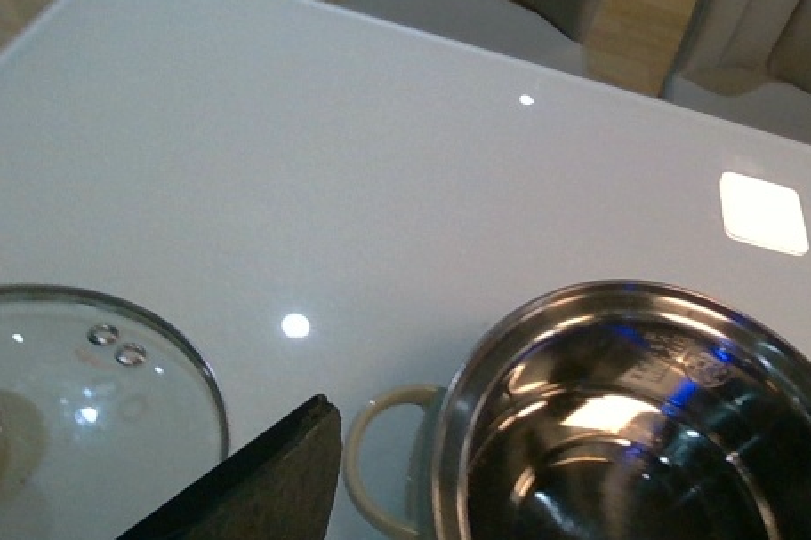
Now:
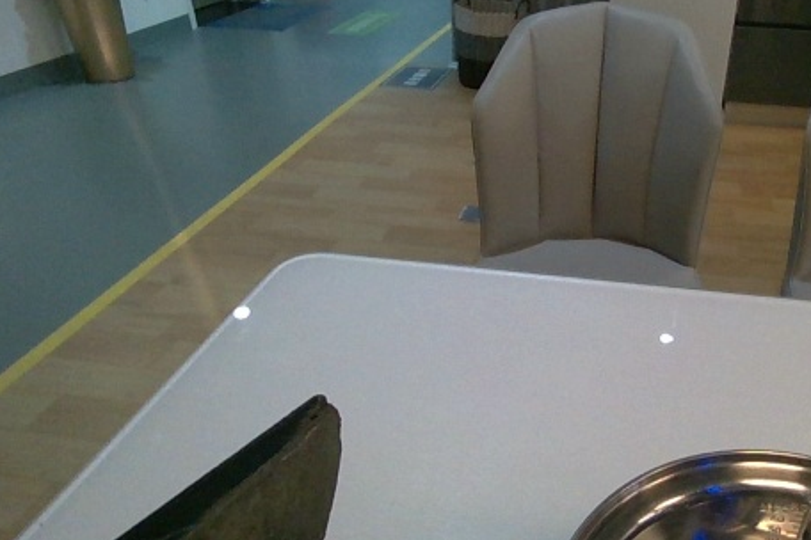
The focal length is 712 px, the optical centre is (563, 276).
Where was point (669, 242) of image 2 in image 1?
[561, 11]
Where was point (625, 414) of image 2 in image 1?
[509, 205]
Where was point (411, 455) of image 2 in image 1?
[276, 222]
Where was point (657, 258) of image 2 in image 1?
[545, 26]
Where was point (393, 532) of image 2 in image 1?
[256, 304]
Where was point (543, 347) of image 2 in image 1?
[428, 118]
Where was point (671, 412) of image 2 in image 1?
[556, 210]
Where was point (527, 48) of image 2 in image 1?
out of view
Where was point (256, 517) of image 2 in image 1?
on the gripper
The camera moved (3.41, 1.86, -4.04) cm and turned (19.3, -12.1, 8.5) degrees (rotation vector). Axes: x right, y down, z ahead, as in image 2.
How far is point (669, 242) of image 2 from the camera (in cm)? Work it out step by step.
In image 1: (561, 11)
Lens distortion: small
Corrected for the turn = (561, 11) rotated by (-19.3, 12.1, -8.5) degrees = (689, 252)
Shift in x = 689 - 669 = 20 px
Pixels from centre = 689 - 563 = 126 px
Depth = (focal length * move right - pixels from centre * move ahead) / shift = (712 * 3.41 - 126 * (-4.04)) / 20 = (2427.92 - (-509.04)) / 20 = 2936.96 / 20 = 146.8 cm
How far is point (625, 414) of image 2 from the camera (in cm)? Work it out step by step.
In image 1: (509, 205)
Lens distortion: small
Corrected for the turn = (509, 205) rotated by (-19.3, 12.1, -8.5) degrees = (670, 446)
Shift in x = 670 - 625 = 45 px
Pixels from centre = 670 - 563 = 107 px
Depth = (focal length * move right - pixels from centre * move ahead) / shift = (712 * 3.41 - 107 * (-4.04)) / 45 = (2427.92 - (-432.28)) / 45 = 2860.2 / 45 = 63.6 cm
